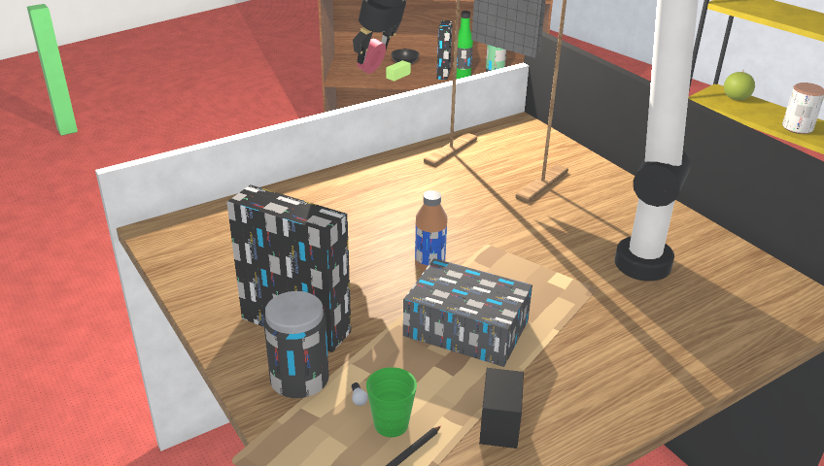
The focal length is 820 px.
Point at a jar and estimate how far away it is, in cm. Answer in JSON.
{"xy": [296, 344], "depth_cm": 110.7}
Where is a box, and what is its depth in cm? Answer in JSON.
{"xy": [466, 311], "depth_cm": 122.4}
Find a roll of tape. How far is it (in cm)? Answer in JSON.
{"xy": [373, 56], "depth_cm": 151.6}
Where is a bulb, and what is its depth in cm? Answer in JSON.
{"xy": [359, 395], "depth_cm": 114.9}
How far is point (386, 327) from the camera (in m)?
1.304
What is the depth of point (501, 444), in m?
1.099
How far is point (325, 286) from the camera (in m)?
1.186
